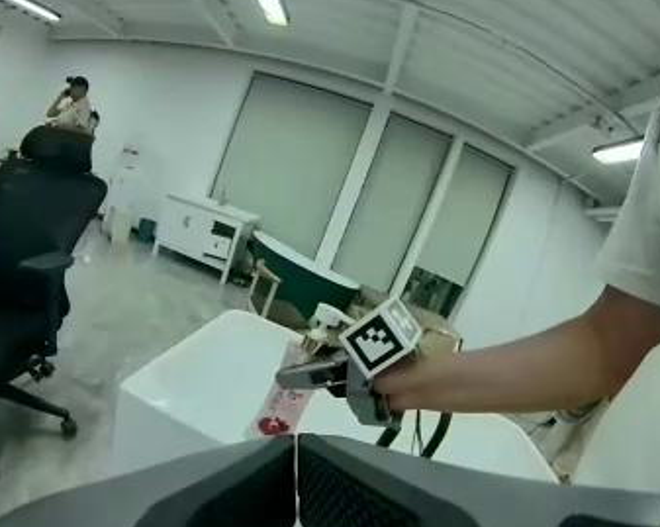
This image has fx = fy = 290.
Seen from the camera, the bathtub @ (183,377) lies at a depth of 67.2 cm.
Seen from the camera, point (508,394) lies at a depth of 30.6 cm.
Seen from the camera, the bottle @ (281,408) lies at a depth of 41.1 cm.
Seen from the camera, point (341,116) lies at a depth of 332.3 cm.
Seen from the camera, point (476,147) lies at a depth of 324.5 cm.
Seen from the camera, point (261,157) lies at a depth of 342.3 cm.
